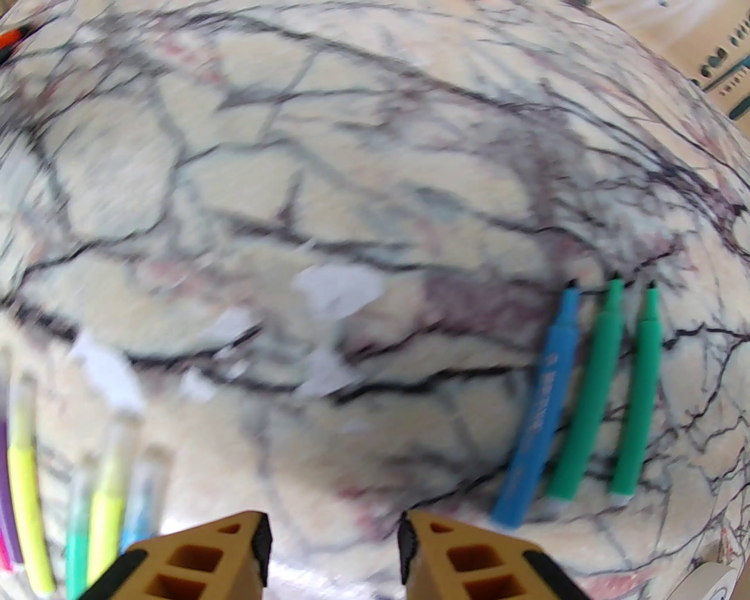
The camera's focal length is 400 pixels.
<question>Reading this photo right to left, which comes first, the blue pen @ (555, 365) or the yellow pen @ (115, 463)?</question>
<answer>The blue pen</answer>
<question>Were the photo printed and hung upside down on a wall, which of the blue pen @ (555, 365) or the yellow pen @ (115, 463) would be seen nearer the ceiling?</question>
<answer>The yellow pen</answer>
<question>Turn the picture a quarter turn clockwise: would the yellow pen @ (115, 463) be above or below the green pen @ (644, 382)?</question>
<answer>Above</answer>
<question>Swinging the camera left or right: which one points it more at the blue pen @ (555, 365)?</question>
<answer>Right</answer>
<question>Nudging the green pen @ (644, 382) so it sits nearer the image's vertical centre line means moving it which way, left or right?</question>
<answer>Left</answer>
